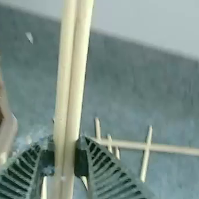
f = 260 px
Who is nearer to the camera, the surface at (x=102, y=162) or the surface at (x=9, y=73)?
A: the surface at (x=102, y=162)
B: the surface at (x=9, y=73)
A
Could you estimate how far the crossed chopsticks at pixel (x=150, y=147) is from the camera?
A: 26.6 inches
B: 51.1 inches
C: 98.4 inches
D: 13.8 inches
D
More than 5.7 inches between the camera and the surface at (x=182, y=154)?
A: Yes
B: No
A
